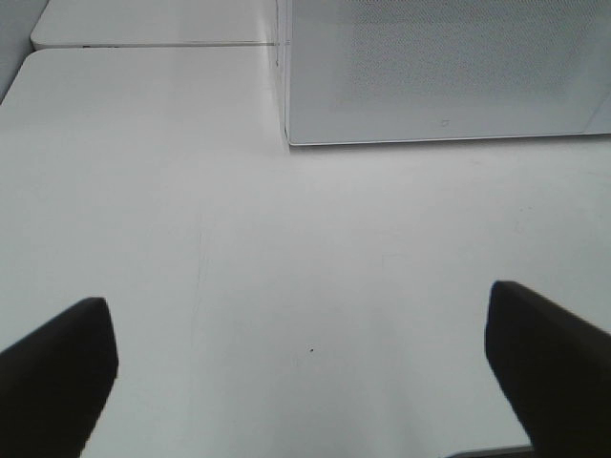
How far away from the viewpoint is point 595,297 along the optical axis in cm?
42.1

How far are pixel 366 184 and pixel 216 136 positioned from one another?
7.34 inches

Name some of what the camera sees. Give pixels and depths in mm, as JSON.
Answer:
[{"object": "table", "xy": [287, 230], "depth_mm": 463}]

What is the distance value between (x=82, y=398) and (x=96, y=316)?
0.058 ft

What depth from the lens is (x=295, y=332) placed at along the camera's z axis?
1.278 ft

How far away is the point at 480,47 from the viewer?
17.94 inches

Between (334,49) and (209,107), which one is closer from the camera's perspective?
(334,49)

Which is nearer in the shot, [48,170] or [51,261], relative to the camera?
[51,261]

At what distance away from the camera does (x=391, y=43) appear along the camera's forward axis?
443 mm

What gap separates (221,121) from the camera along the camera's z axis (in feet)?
1.885

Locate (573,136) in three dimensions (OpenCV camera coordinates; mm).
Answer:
(324, -86, 571)

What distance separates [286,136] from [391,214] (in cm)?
14.9

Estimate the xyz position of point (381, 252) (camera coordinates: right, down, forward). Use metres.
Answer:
(0.074, 0.042, 0.447)

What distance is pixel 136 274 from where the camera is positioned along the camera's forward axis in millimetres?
424

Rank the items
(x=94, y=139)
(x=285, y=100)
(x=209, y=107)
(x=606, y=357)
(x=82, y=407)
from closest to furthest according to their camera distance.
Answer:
(x=606, y=357) → (x=82, y=407) → (x=285, y=100) → (x=94, y=139) → (x=209, y=107)

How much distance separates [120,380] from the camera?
35.9cm

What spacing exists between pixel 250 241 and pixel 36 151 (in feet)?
0.907

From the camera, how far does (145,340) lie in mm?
382
